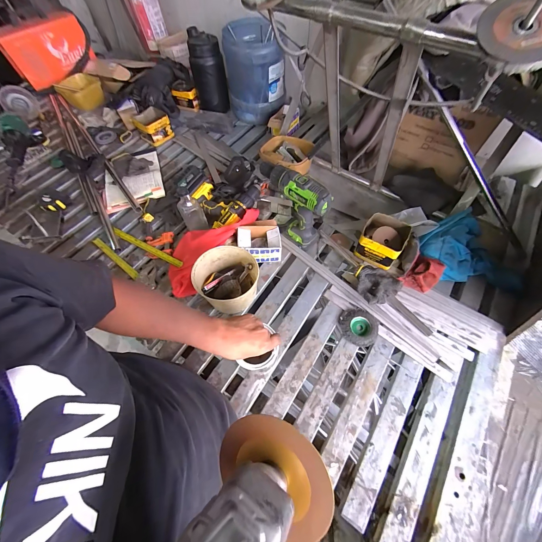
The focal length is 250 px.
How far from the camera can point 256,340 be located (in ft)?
1.560

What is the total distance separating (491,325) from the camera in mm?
634

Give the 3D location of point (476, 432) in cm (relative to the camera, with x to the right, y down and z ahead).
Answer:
(44.9, 35.2, 53.5)

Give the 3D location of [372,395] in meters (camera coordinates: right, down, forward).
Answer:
(0.236, 0.290, 0.572)

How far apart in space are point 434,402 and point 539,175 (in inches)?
35.44

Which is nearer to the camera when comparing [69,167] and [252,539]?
[252,539]

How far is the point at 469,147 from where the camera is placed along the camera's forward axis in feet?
2.424

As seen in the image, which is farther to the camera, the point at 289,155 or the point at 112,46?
the point at 112,46

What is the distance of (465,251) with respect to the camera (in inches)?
27.98

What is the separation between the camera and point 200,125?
1.090 m

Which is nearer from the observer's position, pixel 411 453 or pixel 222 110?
pixel 411 453

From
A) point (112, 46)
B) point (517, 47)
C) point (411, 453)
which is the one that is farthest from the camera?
point (112, 46)

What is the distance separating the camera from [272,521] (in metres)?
0.154

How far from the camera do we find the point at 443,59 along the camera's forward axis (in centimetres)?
56.1

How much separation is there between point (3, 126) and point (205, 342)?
1262mm

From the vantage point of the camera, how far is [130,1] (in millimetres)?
1105

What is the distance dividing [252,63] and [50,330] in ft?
3.429

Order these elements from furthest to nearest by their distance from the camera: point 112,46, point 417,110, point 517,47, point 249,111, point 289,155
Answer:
point 112,46, point 249,111, point 289,155, point 417,110, point 517,47

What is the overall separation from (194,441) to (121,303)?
0.250 metres

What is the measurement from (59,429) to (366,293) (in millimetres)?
631

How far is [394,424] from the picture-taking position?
550 mm

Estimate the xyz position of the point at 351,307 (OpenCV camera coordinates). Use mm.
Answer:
(223, 102, 683)

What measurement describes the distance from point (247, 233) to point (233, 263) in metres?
0.104
